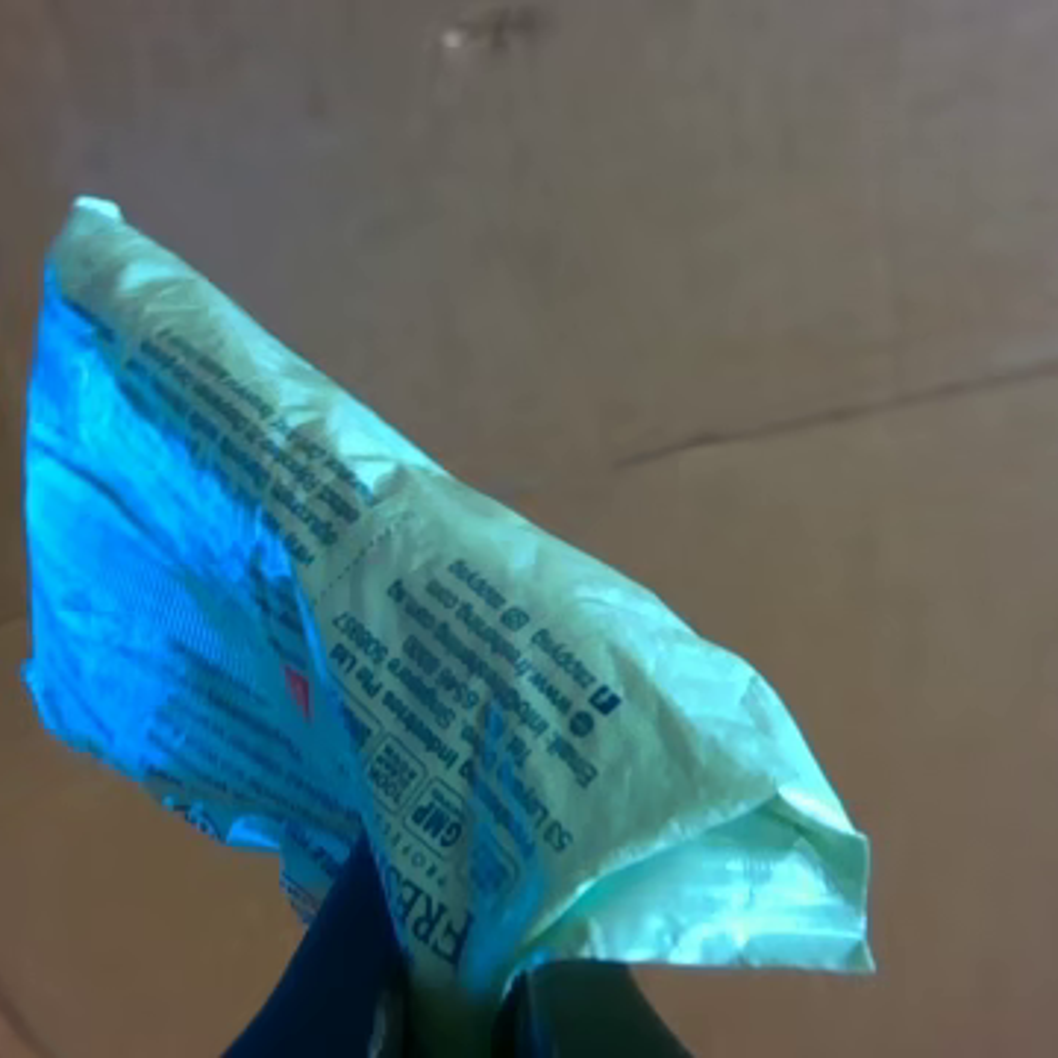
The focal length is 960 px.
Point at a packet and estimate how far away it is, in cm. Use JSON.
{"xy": [339, 656], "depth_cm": 8.6}
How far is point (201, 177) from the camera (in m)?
0.205
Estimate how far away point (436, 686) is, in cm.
8.3
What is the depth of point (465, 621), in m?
0.085
